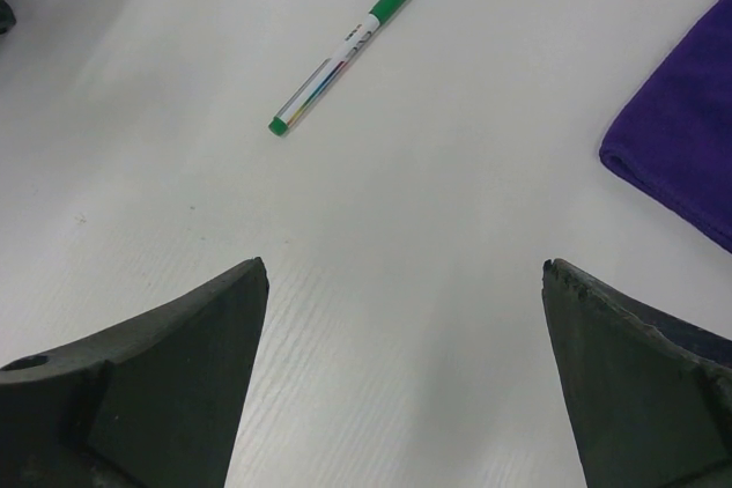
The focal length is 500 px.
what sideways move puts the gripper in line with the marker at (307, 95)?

2.4 inches to the left

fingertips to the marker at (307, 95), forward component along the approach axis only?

approximately 6.6 inches

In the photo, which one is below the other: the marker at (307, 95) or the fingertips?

the fingertips

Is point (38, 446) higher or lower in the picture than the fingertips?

lower

